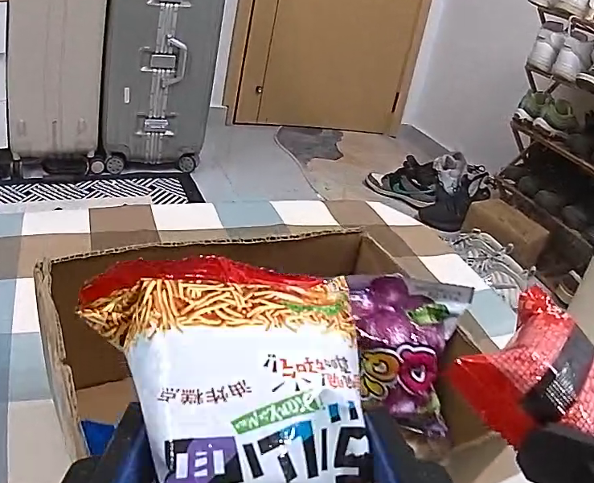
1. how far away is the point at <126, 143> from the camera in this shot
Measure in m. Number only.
1.55
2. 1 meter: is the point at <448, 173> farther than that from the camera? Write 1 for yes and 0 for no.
1
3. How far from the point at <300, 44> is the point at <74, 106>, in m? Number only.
1.18
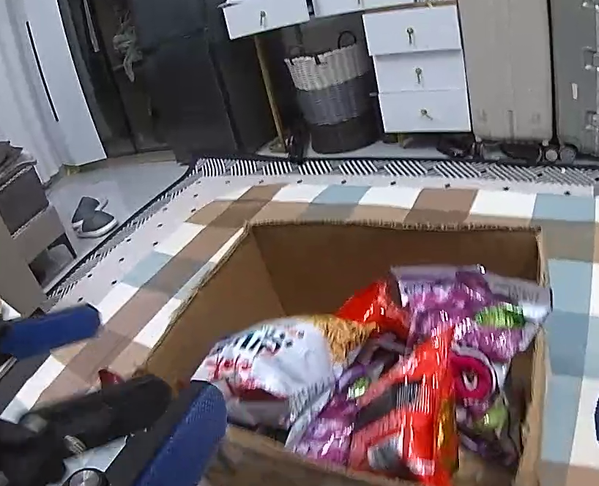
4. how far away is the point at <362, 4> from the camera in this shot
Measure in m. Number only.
1.48
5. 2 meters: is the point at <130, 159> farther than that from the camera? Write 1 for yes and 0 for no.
1
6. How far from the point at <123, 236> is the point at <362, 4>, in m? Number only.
1.36
